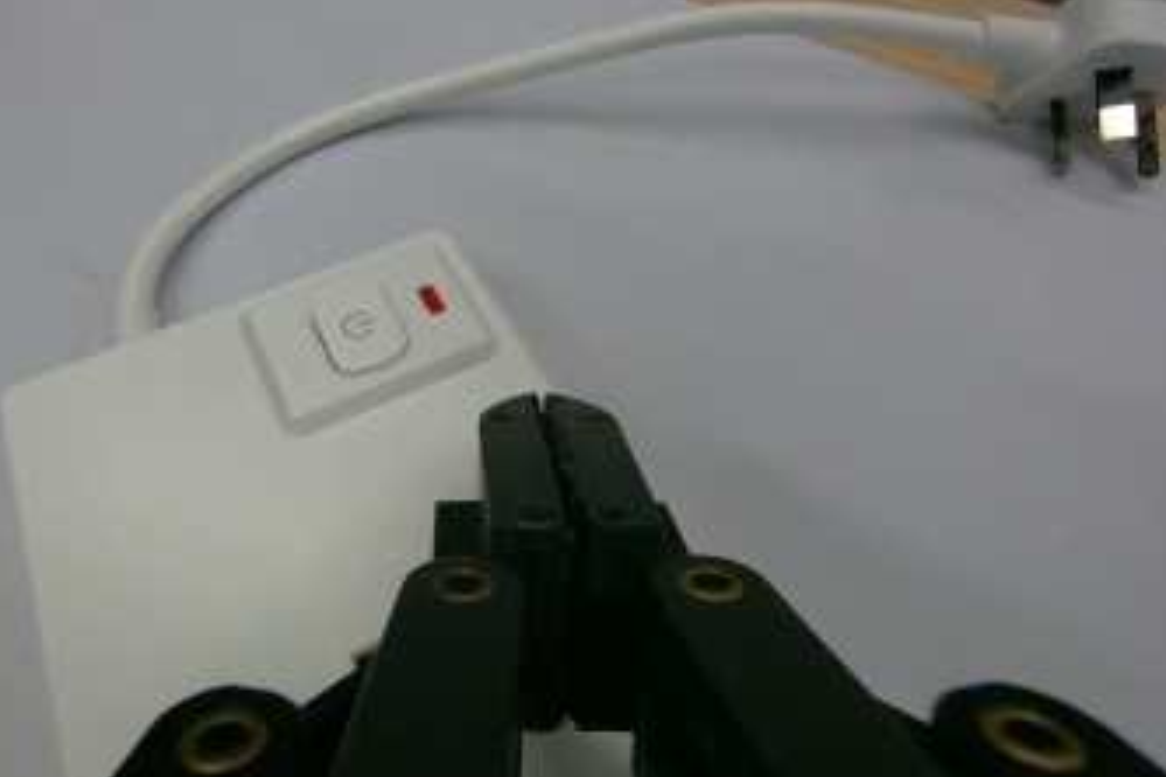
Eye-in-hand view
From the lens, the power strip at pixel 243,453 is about 120mm away.
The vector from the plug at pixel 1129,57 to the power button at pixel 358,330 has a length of 180mm.
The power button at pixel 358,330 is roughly 13mm across.
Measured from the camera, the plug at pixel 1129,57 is 167mm away.
